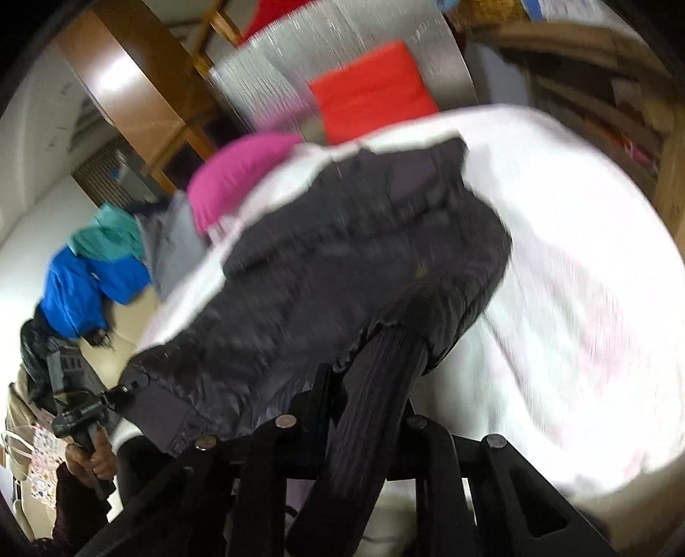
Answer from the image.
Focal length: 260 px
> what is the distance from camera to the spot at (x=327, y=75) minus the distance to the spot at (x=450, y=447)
The spot at (x=327, y=75) sits 26.1 in further back.
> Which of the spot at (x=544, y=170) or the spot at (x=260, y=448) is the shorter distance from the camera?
The spot at (x=260, y=448) is in front.
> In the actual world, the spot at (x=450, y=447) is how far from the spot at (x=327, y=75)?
I get 44.2 in.
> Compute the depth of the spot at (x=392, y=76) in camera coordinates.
Depth: 24.7 in.
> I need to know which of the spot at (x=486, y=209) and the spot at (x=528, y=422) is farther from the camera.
Probably the spot at (x=486, y=209).
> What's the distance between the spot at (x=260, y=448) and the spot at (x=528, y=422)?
Roughly 7.4 in.
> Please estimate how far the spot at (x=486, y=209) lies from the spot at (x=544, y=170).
I get 6.8 in.
